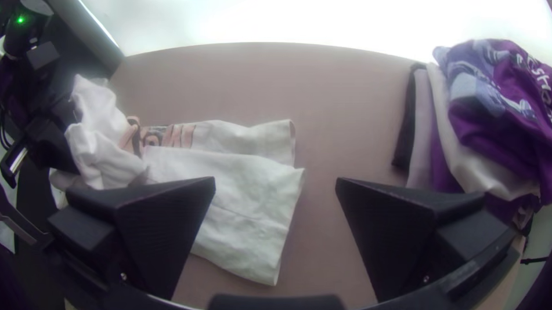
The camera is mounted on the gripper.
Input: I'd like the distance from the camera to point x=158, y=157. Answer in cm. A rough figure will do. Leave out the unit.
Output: 24
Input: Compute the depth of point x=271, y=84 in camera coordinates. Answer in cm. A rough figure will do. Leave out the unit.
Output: 31
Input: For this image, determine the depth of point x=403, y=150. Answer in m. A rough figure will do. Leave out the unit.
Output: 0.21
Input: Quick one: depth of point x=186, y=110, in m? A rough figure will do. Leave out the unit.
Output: 0.33
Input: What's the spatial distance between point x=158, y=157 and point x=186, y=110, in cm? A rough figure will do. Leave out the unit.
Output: 12
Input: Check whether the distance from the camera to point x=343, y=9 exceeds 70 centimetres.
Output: No
